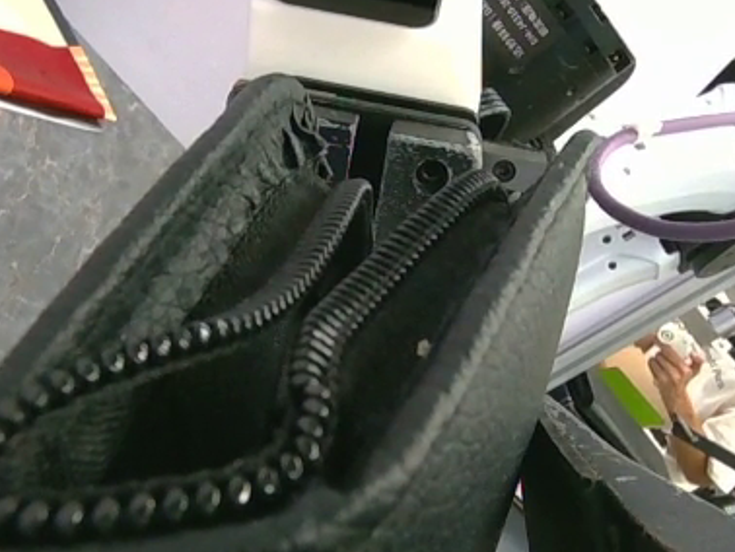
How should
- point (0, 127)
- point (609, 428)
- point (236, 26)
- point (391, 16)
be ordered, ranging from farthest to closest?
1. point (609, 428)
2. point (236, 26)
3. point (0, 127)
4. point (391, 16)

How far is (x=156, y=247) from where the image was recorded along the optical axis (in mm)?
82

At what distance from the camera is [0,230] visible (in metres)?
0.510

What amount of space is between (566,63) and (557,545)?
0.182 m

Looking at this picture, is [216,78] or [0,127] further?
[216,78]

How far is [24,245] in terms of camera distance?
0.519m

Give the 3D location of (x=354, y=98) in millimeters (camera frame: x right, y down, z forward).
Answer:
(-3, -43, 187)

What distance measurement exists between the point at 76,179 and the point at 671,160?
444mm

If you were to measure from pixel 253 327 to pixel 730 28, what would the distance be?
78.2 centimetres

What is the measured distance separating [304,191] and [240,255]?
1.9 cm

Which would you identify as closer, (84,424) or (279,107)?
(84,424)

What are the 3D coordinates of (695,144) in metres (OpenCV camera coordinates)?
(0.177, -0.071, 0.407)

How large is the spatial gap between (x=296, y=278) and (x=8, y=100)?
0.582m

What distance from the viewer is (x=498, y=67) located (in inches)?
10.04

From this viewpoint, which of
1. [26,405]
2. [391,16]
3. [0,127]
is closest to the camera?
[26,405]

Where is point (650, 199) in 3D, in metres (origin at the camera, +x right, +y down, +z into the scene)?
(0.148, -0.040, 0.395)

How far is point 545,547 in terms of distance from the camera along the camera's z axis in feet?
0.397

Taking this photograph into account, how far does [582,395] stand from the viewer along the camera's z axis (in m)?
0.921

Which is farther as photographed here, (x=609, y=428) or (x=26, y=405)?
(x=609, y=428)

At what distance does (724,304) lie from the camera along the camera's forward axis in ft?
3.609

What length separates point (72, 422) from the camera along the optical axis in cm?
6.8

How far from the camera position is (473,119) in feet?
0.637
